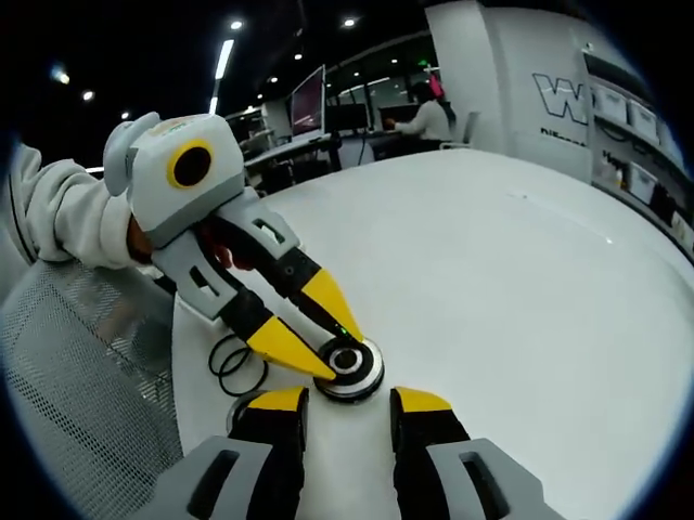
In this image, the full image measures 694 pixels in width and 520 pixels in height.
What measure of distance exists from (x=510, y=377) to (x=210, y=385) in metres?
0.213

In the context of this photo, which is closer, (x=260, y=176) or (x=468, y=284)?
(x=468, y=284)

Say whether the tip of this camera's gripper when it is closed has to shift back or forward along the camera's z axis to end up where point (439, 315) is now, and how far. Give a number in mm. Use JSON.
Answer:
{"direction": "forward", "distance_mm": 39}

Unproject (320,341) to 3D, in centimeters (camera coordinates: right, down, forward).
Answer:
(-2.2, 4.8, 16.3)

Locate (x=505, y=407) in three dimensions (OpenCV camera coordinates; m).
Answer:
(0.093, 0.079, 0.096)

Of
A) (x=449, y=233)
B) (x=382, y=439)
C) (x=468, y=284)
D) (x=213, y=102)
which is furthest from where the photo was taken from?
(x=213, y=102)

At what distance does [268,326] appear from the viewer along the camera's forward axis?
108mm

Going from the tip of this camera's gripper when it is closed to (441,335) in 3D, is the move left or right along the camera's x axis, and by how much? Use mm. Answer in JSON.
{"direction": "right", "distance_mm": 61}

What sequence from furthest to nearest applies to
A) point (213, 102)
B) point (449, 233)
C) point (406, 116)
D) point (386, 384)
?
point (213, 102), point (406, 116), point (449, 233), point (386, 384)

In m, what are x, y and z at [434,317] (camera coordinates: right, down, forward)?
(0.064, 0.032, 0.164)

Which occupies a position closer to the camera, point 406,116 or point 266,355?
point 266,355

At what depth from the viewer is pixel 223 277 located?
11.4cm

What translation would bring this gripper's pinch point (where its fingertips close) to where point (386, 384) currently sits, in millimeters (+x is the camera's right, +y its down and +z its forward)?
(18, 5, 3)

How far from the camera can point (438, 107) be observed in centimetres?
158.8

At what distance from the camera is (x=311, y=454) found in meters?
0.098

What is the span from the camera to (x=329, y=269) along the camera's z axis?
23.6cm

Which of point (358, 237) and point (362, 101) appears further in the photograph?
point (362, 101)

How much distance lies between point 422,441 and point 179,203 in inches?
5.67

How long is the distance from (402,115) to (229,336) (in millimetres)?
3521

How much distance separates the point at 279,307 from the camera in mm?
200

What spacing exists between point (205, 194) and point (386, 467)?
175mm

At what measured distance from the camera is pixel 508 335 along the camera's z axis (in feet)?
0.446

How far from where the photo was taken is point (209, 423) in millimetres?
113

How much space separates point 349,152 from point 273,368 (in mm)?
2173

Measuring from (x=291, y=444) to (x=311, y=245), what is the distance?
24.3cm

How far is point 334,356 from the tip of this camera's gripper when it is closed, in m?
0.020

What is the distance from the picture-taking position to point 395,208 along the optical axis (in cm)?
33.8
